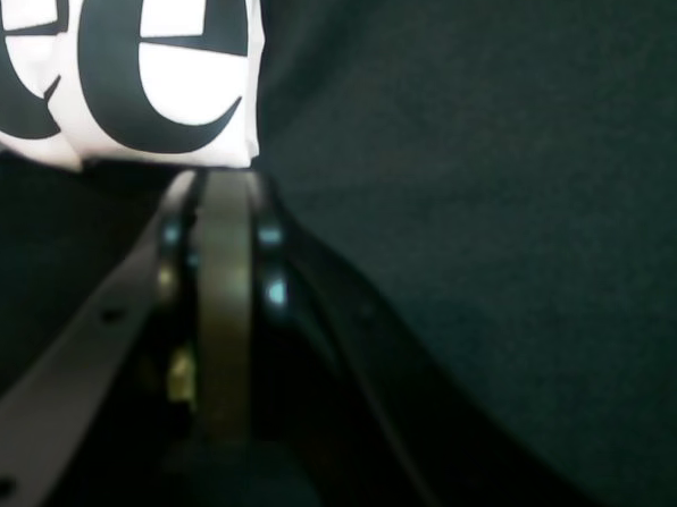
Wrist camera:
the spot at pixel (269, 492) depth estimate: 7 inches
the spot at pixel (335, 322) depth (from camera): 3 inches
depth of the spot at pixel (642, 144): 7 inches
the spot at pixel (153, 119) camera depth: 6 inches
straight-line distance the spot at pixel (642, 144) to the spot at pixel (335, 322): 5 inches
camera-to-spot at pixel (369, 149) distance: 7 inches
